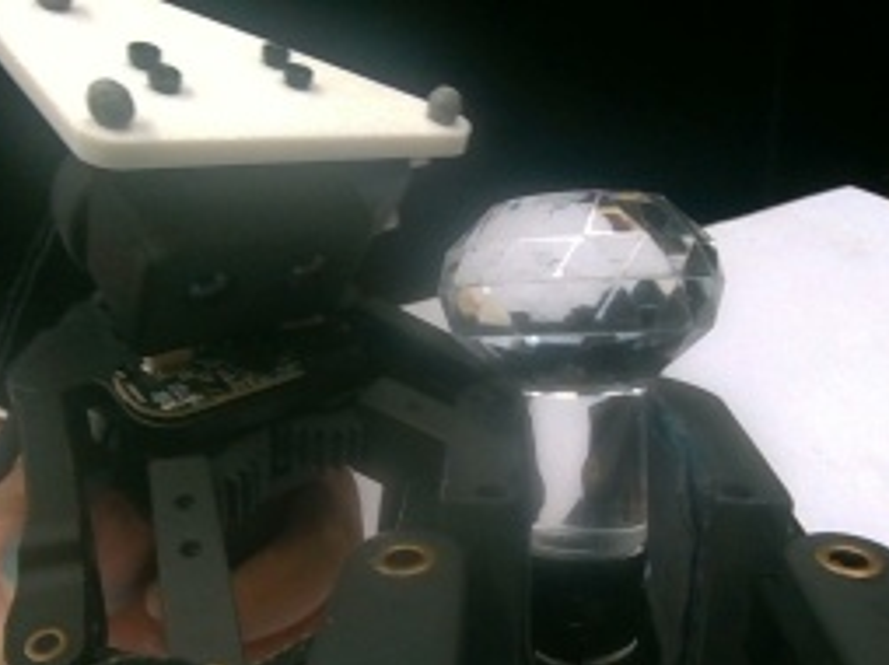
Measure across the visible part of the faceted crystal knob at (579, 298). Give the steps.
Real size ≈ 2.4 cm
Edge pixels: (575, 190), (584, 386)
Size in pixels = √((584 − 575)² + (386 − 190)²) = 196 px
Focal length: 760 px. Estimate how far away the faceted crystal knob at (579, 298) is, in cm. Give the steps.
Distance from the camera = focal length × real size / size in pixels = 760 × 2.4 / 196 = 9.3 cm
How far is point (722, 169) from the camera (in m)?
1.291
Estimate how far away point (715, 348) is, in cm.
40.9
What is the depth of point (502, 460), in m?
0.079
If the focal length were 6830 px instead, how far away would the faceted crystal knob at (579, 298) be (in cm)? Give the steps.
Distance from the camera = focal length × real size / size in pixels = 6830 × 2.4 / 196 = 83.6 cm
